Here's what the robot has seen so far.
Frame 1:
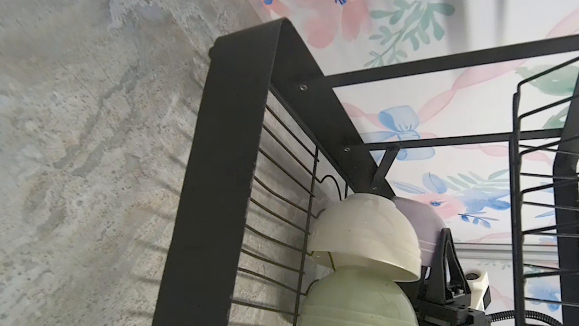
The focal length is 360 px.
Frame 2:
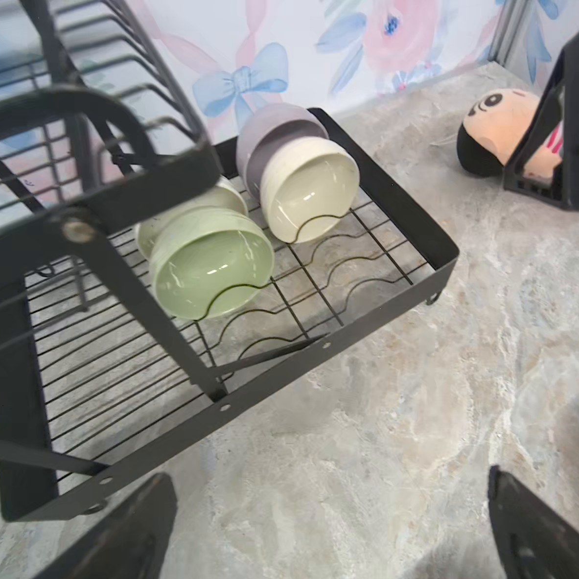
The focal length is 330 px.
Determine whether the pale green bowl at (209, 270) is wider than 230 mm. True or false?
false
